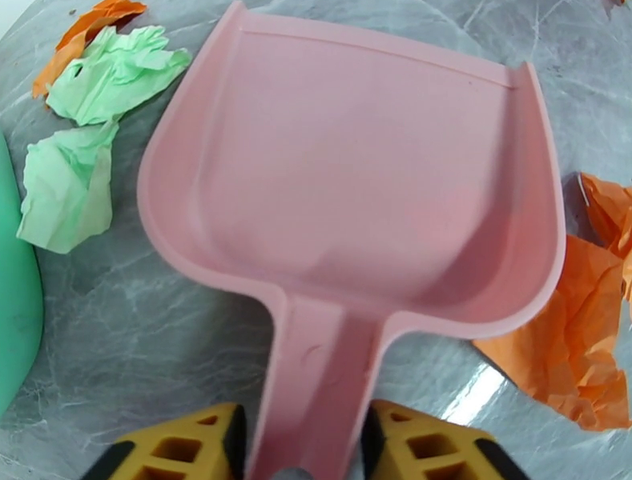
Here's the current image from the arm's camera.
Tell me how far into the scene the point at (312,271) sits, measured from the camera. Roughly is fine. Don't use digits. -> Twelve centimetres.
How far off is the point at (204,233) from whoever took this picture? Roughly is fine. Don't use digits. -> Twelve centimetres.
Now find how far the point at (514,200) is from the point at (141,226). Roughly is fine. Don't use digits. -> Fifteen centimetres.
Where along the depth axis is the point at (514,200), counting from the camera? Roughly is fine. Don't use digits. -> Eleven centimetres.
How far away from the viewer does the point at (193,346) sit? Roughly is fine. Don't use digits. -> Eleven centimetres.
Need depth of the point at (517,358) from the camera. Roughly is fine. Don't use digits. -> Eleven centimetres.
